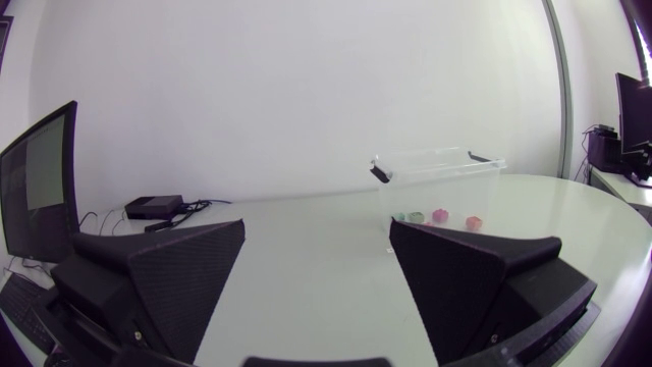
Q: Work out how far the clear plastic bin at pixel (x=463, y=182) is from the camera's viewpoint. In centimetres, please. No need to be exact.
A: 38
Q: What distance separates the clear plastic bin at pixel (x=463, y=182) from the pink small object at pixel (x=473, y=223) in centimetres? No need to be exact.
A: 14
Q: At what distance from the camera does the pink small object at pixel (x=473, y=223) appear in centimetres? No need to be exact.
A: 43
